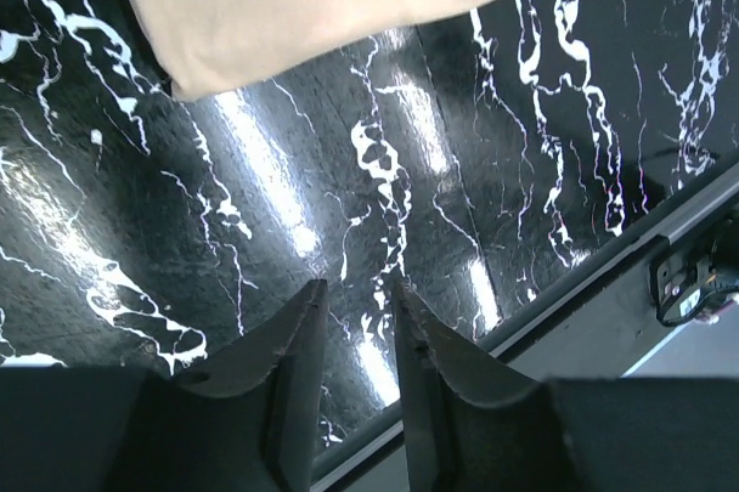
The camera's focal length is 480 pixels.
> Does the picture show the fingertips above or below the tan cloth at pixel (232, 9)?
The fingertips appear below the tan cloth at pixel (232, 9) in the picture.
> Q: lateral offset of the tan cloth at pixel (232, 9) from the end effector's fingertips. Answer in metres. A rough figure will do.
It's 0.06 m to the left.
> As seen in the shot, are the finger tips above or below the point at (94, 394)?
The finger tips appear above the point at (94, 394) in the shot.
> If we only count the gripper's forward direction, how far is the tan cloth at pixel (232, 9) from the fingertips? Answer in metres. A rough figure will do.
Something like 0.12 m.
